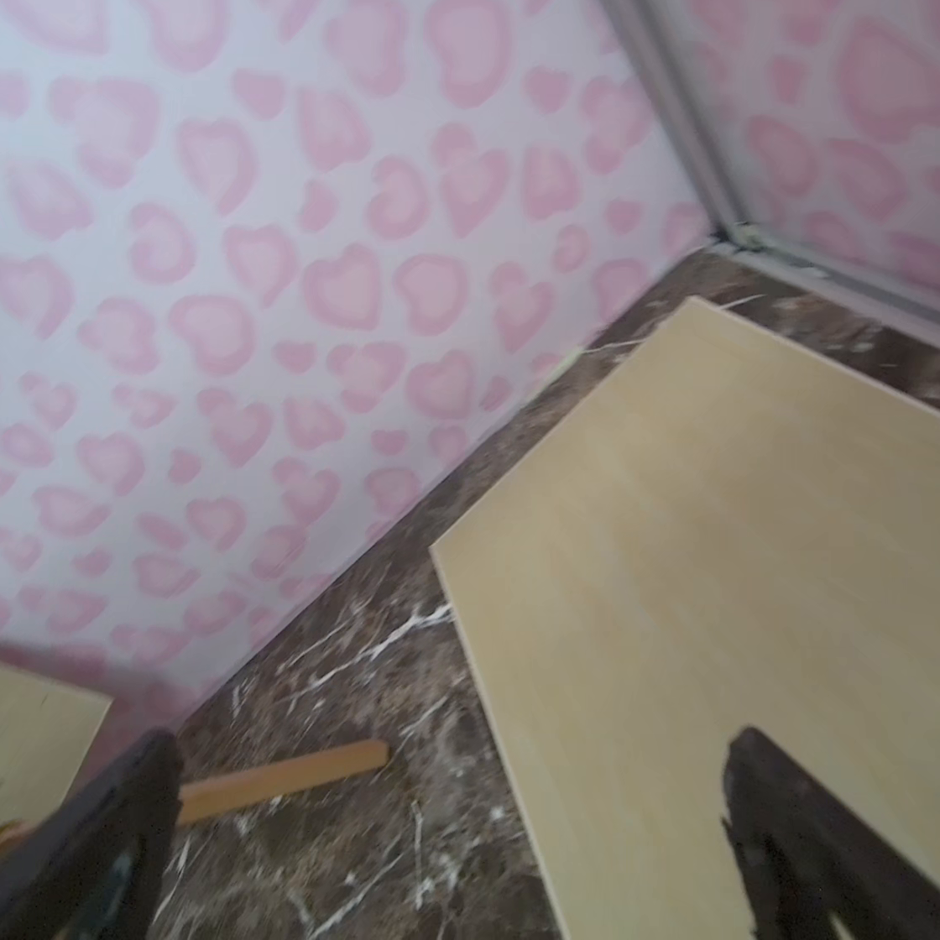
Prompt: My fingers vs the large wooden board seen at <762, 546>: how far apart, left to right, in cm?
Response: For the large wooden board seen at <762, 546>: 17.0 cm to the right.

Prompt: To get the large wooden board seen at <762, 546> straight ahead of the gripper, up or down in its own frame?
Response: For pointing at the large wooden board seen at <762, 546>, the required vertical shift in the end effector's frame is down.

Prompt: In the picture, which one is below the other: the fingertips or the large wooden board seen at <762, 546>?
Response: In the picture, the fingertips are below the large wooden board seen at <762, 546>.

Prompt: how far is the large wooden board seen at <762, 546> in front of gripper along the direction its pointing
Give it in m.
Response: Close to 0.189 m.

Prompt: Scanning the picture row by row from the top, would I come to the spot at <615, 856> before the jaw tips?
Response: No.

